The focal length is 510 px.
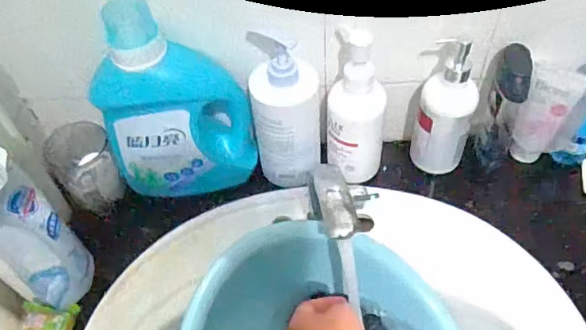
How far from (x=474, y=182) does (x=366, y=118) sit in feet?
0.673

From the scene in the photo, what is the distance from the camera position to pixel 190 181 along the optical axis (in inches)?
26.10

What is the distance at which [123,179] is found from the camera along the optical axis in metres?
0.655

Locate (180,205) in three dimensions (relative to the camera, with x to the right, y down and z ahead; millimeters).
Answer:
(-156, 57, 714)

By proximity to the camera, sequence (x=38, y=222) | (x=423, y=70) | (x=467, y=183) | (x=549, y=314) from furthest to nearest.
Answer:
(x=467, y=183) → (x=423, y=70) → (x=549, y=314) → (x=38, y=222)

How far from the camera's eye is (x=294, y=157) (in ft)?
2.096

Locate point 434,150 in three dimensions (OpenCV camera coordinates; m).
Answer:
(0.181, -0.019, 0.657)

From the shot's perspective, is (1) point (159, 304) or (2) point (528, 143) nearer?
(1) point (159, 304)

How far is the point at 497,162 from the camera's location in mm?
696

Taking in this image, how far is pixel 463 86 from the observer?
609mm

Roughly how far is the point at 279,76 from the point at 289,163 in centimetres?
12.3

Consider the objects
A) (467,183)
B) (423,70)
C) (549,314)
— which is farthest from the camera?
(467,183)

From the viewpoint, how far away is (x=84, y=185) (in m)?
0.607

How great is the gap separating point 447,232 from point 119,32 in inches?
17.40

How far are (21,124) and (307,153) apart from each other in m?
0.362

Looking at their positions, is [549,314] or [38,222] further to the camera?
[549,314]

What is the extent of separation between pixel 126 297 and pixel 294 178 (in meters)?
0.246

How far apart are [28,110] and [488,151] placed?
0.607 metres

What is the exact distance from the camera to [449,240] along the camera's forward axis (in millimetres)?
633

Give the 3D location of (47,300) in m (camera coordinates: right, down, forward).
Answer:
(-0.266, 0.147, 0.556)

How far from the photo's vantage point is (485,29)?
601mm

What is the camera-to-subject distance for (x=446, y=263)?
0.626m

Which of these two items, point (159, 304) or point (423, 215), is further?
point (423, 215)
